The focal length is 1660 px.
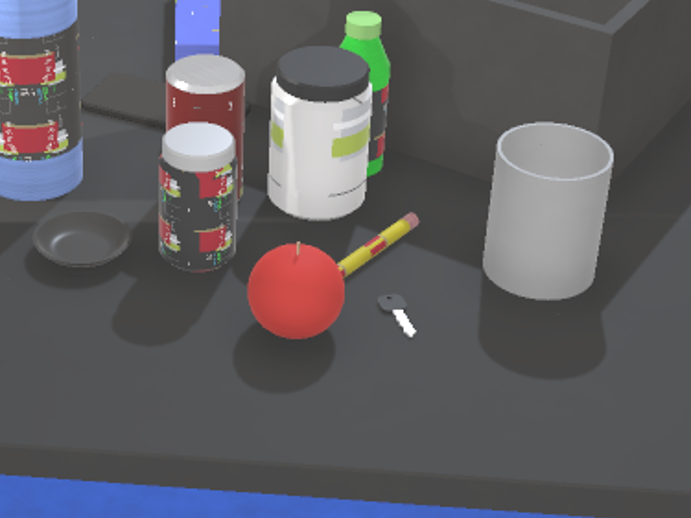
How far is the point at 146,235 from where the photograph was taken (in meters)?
1.384

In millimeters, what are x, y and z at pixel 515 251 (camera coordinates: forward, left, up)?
(1323, -133, 6)

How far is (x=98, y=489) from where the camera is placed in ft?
6.868

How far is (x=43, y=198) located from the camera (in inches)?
55.92

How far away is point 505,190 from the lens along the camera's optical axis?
51.41 inches

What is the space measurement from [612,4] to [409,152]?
0.271 meters

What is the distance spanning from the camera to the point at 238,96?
1370 millimetres

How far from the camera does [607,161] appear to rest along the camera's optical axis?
1323 mm

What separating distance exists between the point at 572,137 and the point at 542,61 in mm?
86

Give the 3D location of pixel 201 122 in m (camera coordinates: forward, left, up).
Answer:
(1.325, 0.115, 0.109)

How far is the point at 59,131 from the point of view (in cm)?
139.5

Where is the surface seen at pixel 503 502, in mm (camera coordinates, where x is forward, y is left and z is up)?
(1166, -110, -169)

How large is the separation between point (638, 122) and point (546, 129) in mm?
185

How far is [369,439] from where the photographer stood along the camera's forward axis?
1181 mm

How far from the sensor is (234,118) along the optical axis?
54.22 inches
